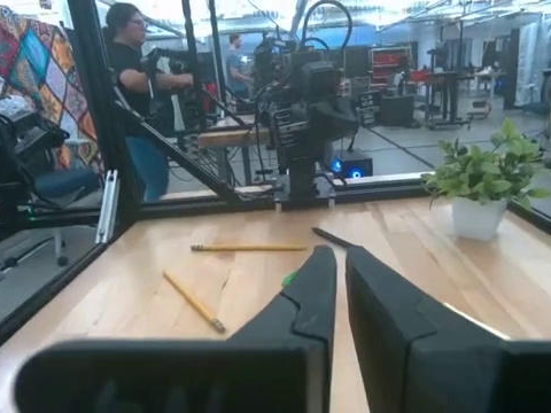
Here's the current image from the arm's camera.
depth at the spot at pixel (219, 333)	40.5 cm
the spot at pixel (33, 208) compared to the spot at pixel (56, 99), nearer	the spot at pixel (33, 208)
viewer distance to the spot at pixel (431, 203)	69.5 cm
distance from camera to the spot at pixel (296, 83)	60.4 cm
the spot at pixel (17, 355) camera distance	41.3 cm
